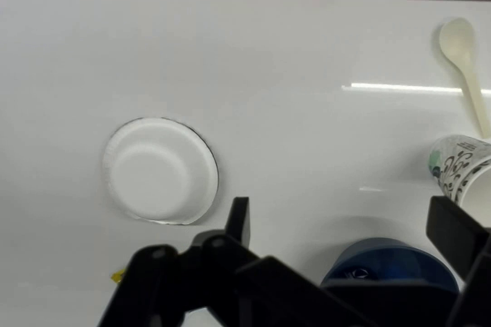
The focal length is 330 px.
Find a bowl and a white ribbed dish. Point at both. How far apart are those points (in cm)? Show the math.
Bowl: pixel (389, 271), depth ≈ 46.0 cm
White ribbed dish: pixel (160, 170), depth ≈ 43.6 cm
Offset across the image ≈ 33.9 cm
Depth offset = 46.0 - 43.6 = 2.4 cm
Straight-line distance = √(offset across the image² + depth offset²) = √(33.9² + 2.4²) = 34.0 cm
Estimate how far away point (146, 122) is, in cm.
42.0
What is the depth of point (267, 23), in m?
0.37
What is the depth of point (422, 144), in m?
0.40
